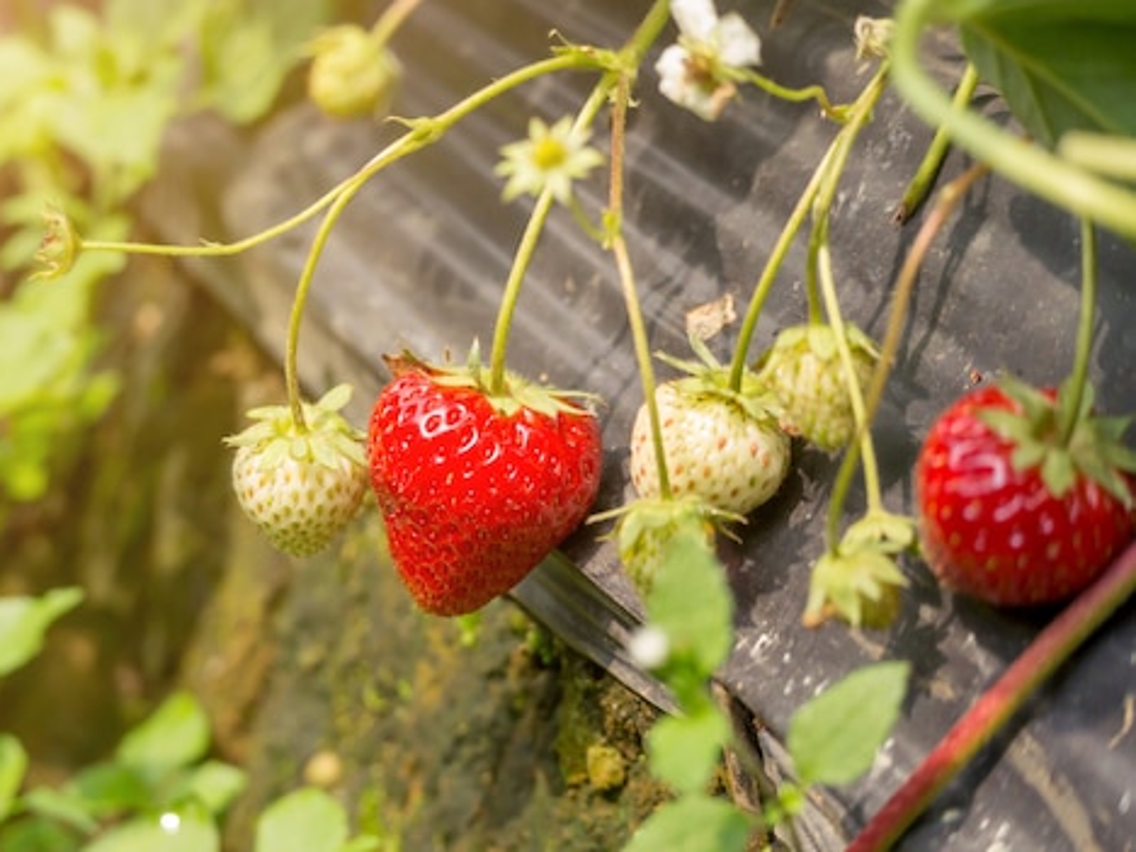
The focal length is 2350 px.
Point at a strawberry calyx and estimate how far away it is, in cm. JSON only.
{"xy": [501, 394], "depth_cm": 35.3}
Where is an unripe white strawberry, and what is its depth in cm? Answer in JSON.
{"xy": [299, 474], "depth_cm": 35.9}
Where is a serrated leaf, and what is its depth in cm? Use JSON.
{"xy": [848, 724], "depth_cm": 29.7}
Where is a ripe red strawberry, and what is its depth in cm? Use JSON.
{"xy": [476, 479], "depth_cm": 34.5}
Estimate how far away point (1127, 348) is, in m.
0.329
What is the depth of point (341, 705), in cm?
46.1
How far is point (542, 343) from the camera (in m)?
0.392
